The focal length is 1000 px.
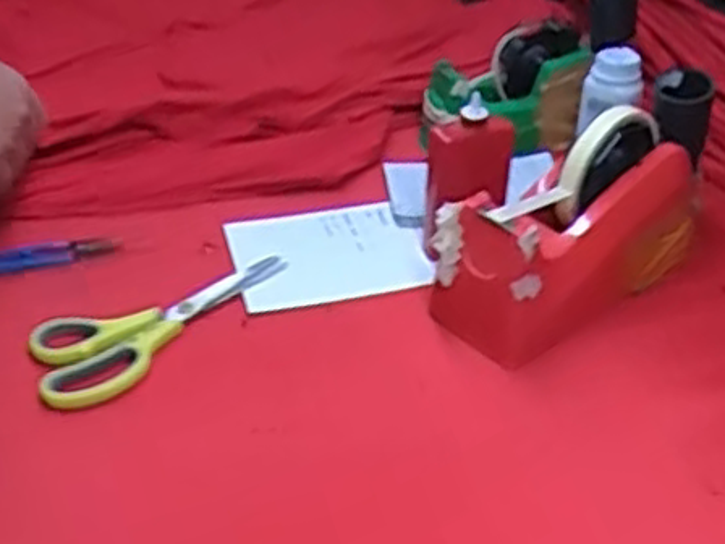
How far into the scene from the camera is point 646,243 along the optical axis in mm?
654

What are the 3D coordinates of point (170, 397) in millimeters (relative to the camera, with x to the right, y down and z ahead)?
(-117, 76, 606)

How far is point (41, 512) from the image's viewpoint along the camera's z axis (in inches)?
22.94

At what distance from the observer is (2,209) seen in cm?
71.2

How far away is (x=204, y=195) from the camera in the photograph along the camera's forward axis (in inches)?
30.28

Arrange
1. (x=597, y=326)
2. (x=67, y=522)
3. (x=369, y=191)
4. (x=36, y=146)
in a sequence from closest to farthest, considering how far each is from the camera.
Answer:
(x=67, y=522)
(x=597, y=326)
(x=36, y=146)
(x=369, y=191)

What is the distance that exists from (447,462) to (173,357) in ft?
0.59

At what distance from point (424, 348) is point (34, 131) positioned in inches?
12.73

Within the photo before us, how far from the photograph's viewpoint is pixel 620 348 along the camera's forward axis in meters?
0.63

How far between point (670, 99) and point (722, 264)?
124 mm

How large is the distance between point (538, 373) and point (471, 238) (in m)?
0.09

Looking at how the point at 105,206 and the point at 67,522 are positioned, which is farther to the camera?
the point at 105,206

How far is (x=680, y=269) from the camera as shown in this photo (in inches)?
27.32

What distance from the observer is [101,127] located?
2.512ft

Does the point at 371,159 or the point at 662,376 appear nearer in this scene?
the point at 662,376

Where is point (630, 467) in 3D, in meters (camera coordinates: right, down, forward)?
(0.162, 0.118, 0.604)

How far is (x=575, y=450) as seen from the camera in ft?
2.00

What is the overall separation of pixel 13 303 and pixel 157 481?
0.553 feet

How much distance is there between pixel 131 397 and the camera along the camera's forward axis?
0.59 metres

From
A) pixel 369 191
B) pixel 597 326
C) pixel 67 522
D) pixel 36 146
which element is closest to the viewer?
pixel 67 522

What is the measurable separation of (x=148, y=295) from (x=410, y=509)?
21.6cm

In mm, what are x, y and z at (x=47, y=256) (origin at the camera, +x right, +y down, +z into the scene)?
(-220, -11, 693)

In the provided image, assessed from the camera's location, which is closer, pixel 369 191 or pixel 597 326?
pixel 597 326
